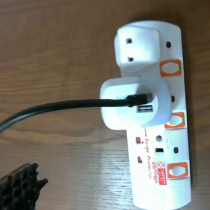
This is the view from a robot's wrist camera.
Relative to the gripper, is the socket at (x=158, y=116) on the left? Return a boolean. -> false
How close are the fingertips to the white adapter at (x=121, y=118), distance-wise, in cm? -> roughly 8.3 centimetres
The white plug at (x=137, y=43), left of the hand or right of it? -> right
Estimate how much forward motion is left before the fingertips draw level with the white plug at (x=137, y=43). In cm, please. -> roughly 12.9 centimetres
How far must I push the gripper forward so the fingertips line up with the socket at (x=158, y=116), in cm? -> roughly 7.5 centimetres
